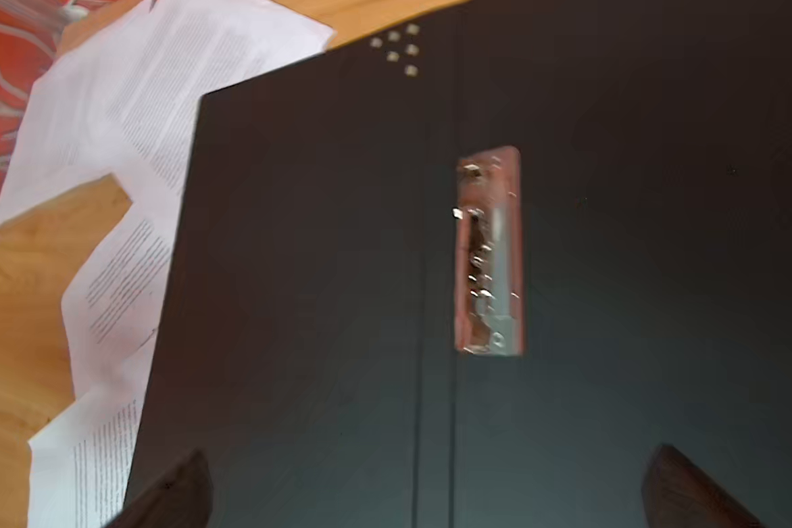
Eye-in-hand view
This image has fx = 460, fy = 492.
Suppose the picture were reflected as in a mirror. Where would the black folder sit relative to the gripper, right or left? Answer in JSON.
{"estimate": "left"}
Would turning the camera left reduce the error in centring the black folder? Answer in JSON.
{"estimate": "no"}
